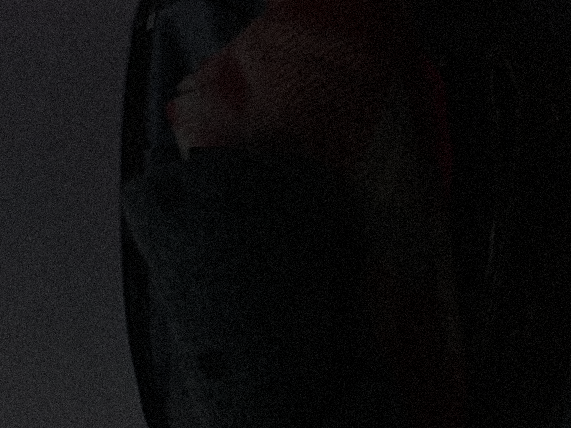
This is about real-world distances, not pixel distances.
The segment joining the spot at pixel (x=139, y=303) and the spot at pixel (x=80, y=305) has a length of 13.5 centimetres.
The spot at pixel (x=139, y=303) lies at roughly 37.1 centimetres from the camera.
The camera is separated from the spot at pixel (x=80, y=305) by 45.1 centimetres.
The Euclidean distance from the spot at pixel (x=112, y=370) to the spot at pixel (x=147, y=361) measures 14.3 centimetres.
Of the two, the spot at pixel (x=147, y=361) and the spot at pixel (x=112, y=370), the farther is the spot at pixel (x=112, y=370).
